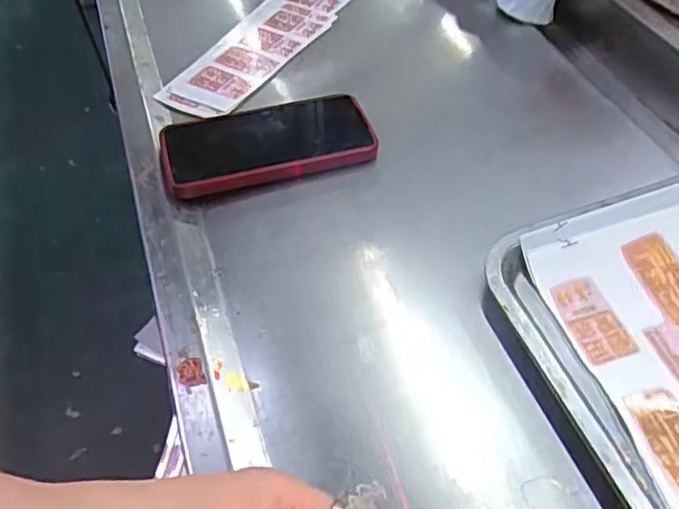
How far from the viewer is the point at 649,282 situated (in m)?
0.415

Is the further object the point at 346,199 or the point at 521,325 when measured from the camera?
the point at 346,199

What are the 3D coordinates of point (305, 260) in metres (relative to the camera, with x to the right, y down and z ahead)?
(-0.024, 0.005, 0.443)

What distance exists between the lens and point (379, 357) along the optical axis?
0.391 m

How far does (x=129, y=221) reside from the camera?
1.465 m

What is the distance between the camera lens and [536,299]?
410 mm

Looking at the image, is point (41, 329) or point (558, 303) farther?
point (41, 329)

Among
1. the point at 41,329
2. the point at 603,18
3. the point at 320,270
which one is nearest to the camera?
the point at 320,270

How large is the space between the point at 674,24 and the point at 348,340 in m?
0.466

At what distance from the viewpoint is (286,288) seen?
428 millimetres

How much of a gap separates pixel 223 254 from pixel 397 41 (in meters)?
0.756

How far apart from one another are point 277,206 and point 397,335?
0.465ft

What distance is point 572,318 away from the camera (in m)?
0.399

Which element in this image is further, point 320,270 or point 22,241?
point 22,241

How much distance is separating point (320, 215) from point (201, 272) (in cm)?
9.8

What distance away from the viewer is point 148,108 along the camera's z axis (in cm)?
56.6

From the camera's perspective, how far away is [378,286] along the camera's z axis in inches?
16.87

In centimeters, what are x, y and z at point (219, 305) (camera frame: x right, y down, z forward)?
(-8.1, 3.4, 42.2)

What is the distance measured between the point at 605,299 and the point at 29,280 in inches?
48.79

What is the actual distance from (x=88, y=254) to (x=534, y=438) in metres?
1.249

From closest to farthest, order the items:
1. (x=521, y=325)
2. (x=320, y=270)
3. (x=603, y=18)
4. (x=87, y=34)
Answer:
(x=521, y=325) < (x=320, y=270) < (x=603, y=18) < (x=87, y=34)

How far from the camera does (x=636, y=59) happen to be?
607mm

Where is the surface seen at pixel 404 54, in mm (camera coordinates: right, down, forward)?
(115, -358, 1122)
